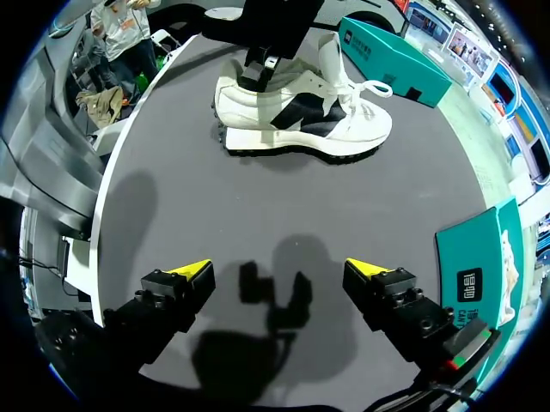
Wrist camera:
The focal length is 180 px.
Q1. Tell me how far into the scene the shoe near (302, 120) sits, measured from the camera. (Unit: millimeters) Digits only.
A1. 219

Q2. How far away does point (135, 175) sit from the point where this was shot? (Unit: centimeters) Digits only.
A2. 25.3

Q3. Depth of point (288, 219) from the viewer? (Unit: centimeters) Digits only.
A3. 23.8

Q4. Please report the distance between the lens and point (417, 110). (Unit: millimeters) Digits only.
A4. 379

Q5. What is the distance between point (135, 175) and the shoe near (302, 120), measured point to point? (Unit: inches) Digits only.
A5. 11.7

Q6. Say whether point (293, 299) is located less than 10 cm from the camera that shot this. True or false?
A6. false

